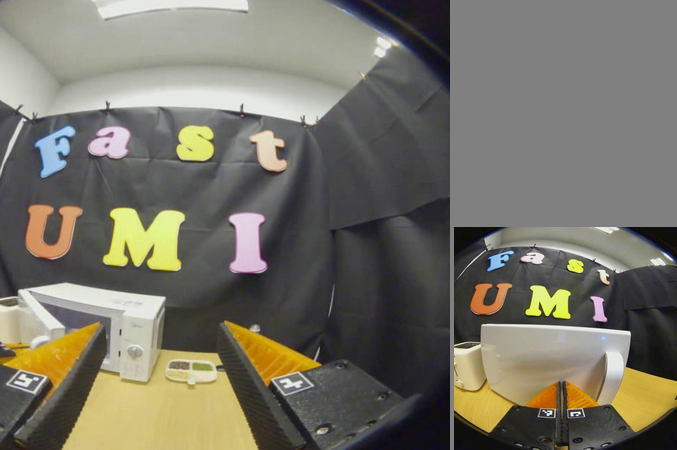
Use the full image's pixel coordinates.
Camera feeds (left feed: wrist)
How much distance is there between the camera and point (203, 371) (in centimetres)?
59.2

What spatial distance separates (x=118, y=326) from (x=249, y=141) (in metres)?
1.153

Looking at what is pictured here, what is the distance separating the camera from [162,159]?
42.61 inches

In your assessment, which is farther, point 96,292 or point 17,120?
point 17,120

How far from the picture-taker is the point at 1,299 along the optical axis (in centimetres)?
48.8

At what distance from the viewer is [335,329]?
0.844m

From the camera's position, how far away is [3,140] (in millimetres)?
812

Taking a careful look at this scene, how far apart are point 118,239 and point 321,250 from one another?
971 mm

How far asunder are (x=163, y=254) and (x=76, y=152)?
819 mm

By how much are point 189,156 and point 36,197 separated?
87.3 cm

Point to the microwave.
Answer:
[109,324]

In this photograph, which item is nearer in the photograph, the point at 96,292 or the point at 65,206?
the point at 96,292

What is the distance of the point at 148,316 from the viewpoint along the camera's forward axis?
50.5 centimetres

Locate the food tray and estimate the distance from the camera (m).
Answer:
(190, 372), 0.571 m

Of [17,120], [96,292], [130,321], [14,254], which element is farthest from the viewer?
[17,120]

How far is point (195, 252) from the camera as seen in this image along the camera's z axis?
98.7cm

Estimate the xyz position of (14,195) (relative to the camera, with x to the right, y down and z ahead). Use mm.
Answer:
(-1157, -228, 843)

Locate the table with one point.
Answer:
[140, 423]

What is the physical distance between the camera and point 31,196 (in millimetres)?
878

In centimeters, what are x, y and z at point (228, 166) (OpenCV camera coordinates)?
(2.9, -33.0, 111.6)
